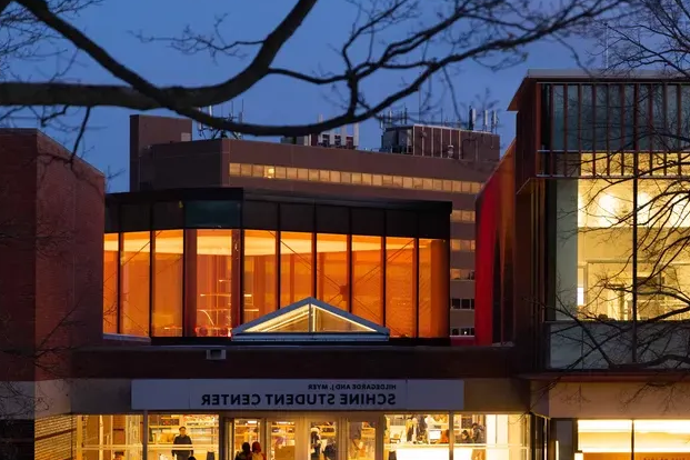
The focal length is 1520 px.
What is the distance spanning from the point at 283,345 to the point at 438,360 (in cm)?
382

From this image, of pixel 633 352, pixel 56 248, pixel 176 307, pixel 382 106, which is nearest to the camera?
pixel 382 106

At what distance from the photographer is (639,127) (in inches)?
1148

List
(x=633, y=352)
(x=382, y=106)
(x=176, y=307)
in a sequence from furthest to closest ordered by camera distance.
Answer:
(x=176, y=307) → (x=633, y=352) → (x=382, y=106)

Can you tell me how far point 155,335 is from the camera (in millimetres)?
45180

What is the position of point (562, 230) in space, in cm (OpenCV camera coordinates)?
(453, 1, 3160)

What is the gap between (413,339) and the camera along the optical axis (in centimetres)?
4404

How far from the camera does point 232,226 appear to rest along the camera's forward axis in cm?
4523

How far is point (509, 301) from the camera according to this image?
41.2 metres

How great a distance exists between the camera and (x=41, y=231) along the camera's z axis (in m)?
31.7

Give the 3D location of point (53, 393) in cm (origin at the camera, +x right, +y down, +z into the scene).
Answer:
(-652, 367, 3413)

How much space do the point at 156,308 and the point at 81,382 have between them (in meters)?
9.07

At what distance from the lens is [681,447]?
31794mm

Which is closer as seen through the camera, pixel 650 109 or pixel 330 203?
pixel 650 109

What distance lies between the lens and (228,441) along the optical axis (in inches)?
1454

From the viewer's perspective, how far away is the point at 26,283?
106 feet

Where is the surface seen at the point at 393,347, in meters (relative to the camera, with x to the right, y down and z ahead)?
(1.16, 2.78, 36.00)

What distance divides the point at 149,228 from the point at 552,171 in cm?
1750

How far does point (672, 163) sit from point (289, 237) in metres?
22.2

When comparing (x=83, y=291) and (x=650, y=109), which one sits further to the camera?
(x=83, y=291)

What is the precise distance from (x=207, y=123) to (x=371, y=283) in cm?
4054

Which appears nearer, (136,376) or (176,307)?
(136,376)

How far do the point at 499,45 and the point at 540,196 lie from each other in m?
24.0
